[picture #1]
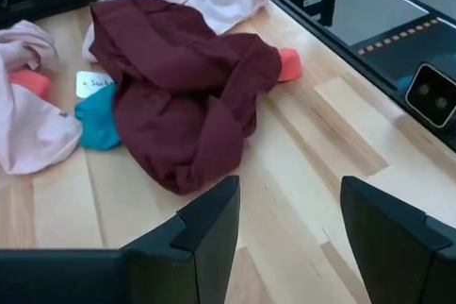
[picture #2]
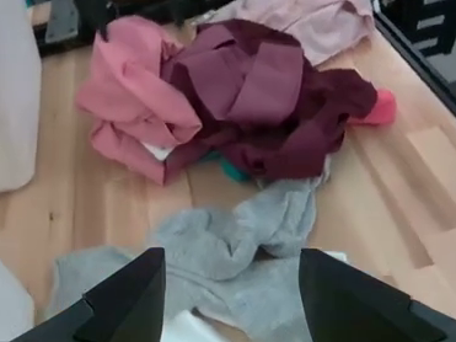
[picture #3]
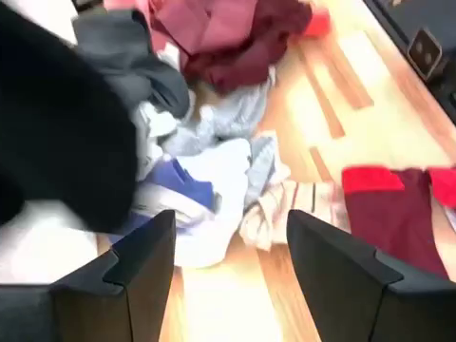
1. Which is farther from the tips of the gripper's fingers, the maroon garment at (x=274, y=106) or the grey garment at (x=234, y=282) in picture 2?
the maroon garment
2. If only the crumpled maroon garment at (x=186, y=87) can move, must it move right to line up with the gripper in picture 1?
yes
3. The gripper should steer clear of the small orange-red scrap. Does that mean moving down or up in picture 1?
down
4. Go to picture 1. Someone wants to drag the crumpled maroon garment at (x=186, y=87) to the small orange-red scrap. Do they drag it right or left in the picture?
right
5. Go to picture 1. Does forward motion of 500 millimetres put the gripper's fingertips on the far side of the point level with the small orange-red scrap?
yes
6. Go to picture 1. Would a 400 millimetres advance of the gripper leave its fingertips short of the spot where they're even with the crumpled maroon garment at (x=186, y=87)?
no
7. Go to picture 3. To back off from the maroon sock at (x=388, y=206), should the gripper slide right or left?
left
